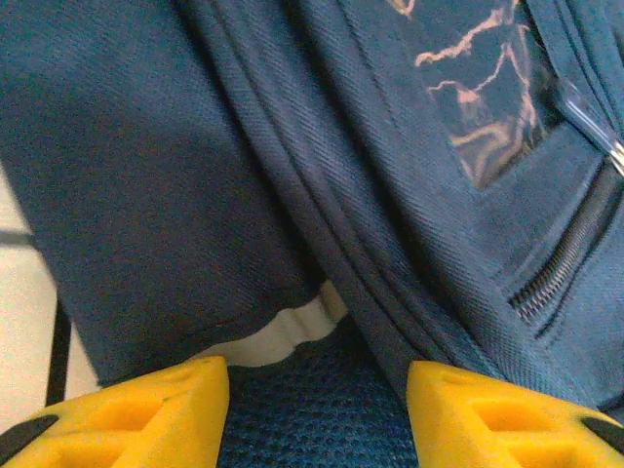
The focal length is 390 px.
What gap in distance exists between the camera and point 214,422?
0.083m

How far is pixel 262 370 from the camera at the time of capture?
108 millimetres

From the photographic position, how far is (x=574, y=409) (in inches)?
2.60

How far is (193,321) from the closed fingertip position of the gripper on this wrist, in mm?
34

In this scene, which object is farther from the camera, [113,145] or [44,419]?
[113,145]

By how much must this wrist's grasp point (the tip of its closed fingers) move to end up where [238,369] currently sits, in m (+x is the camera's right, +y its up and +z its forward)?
(-0.021, -0.002, 0.012)

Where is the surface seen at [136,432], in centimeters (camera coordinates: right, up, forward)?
(-2.7, -3.1, 6.0)

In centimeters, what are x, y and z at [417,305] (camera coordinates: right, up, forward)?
(2.9, -1.9, 10.4)

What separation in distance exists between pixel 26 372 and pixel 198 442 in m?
0.047

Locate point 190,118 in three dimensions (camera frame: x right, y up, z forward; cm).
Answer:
(-3.1, 3.1, 10.0)

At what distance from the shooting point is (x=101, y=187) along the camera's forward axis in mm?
95

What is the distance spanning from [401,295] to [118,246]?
0.244 feet

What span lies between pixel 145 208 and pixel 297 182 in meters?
0.039

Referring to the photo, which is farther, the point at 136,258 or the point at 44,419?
the point at 136,258

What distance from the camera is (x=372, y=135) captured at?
10.2cm

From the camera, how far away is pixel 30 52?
0.289 feet

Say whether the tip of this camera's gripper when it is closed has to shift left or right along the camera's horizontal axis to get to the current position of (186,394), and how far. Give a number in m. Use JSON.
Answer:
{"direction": "left", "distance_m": 0.024}

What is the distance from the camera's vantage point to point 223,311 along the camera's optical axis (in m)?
0.102

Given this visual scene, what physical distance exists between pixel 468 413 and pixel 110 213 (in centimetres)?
9.0

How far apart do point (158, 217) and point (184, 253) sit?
0.011 metres

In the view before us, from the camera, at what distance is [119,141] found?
0.312ft

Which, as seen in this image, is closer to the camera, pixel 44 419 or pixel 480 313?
pixel 44 419

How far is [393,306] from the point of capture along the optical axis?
0.104m

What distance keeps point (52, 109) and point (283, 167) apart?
0.056 m
